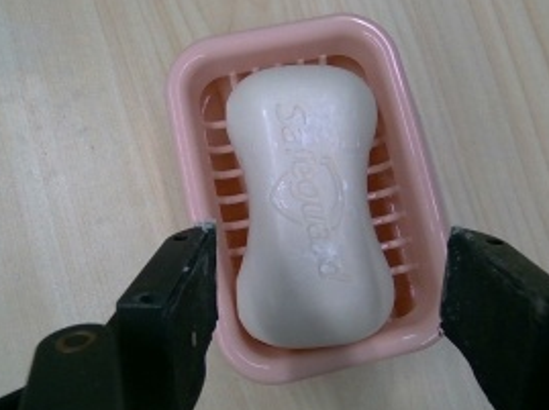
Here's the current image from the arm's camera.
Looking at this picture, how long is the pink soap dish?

11.9 centimetres.

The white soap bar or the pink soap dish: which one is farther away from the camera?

The pink soap dish.

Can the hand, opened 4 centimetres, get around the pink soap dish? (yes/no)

No.

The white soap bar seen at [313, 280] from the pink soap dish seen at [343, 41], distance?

8.8 centimetres.

